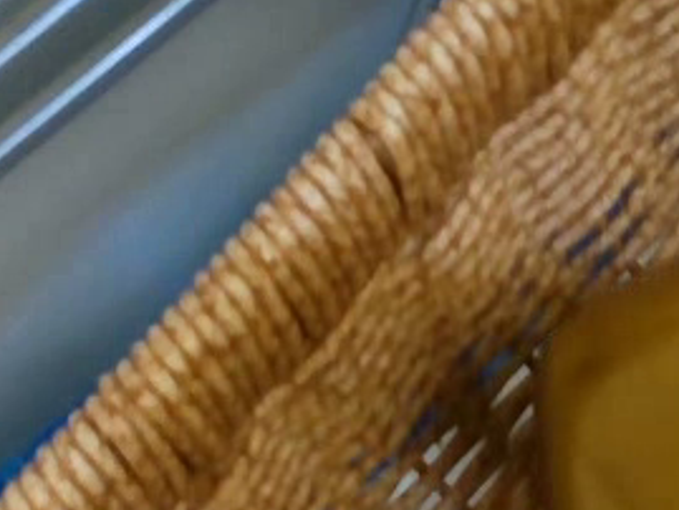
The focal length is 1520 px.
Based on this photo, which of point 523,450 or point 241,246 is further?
point 523,450

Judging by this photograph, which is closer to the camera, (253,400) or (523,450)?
(253,400)

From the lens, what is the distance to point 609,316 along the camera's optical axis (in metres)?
0.177

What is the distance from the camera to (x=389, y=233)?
18.6 centimetres

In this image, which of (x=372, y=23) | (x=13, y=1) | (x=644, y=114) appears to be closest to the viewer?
(x=644, y=114)

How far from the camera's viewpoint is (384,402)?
20.9 centimetres

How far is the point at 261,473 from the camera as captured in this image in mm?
198

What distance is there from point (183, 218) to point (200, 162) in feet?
0.075

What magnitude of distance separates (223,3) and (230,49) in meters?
0.020

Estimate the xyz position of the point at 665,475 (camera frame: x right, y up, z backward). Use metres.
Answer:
(0.035, -0.024, -0.162)

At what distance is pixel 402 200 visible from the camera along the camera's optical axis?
18.4 cm

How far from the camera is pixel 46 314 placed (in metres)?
0.428

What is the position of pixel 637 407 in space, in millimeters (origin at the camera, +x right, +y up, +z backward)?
(33, -17, -166)

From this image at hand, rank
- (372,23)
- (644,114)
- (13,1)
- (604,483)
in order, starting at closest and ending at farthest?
(604,483) < (644,114) < (13,1) < (372,23)

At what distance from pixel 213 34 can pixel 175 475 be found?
8.23 inches

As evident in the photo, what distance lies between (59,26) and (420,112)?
6.81 inches

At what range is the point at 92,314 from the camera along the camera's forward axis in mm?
445

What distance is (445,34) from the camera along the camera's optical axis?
17.8 centimetres

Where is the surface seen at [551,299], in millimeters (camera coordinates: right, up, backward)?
(30, -6, -216)

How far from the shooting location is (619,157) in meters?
0.212

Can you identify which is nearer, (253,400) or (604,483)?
(604,483)

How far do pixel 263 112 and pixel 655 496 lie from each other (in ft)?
0.896

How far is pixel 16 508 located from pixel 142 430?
0.053 feet
